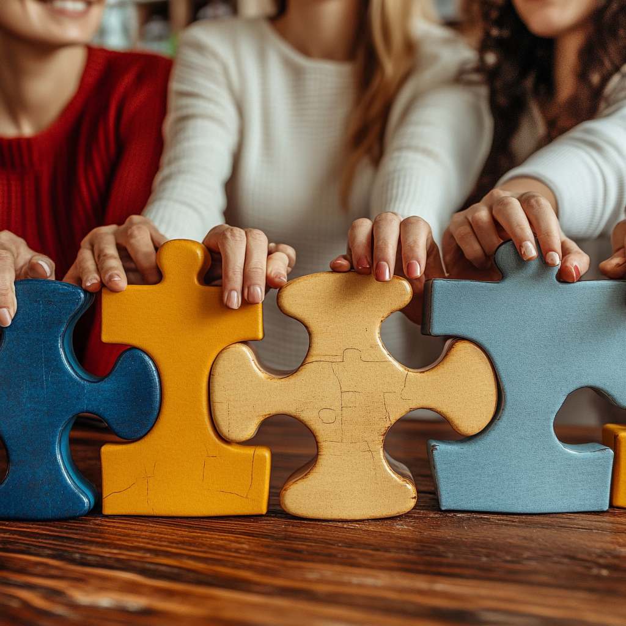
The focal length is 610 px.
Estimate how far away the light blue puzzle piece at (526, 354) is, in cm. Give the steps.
Endpoints: (507, 241), (507, 512)
Actual span ≈ 28.9 cm
Span in the image = 512 − 241 = 271 px
Distance = focal length × actual span ÷ span in the image = 610 × 28.9 ÷ 271 = 65.1 cm
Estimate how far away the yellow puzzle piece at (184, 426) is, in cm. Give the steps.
Endpoints: (186, 241), (186, 517)
Actual span ≈ 29.3 cm
Span in the image = 517 − 241 = 276 px
Distance = focal length × actual span ÷ span in the image = 610 × 29.3 ÷ 276 = 64.8 cm
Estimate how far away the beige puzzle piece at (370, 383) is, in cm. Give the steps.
Endpoints: (456, 340), (296, 516)
Actual span ≈ 25.3 cm
Span in the image = √((456 − 296)² + (516 − 340)²) = 238 px
Distance = focal length × actual span ÷ span in the image = 610 × 25.3 ÷ 238 = 64.8 cm
